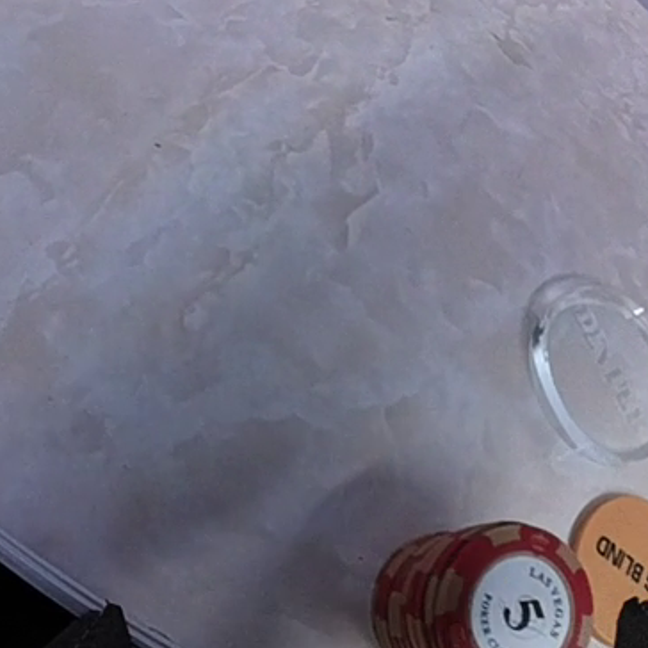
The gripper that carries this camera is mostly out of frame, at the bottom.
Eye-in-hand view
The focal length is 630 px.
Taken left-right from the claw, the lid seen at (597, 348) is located 7.8 cm right.
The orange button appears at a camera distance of 17.6 cm.
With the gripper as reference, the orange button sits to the right.
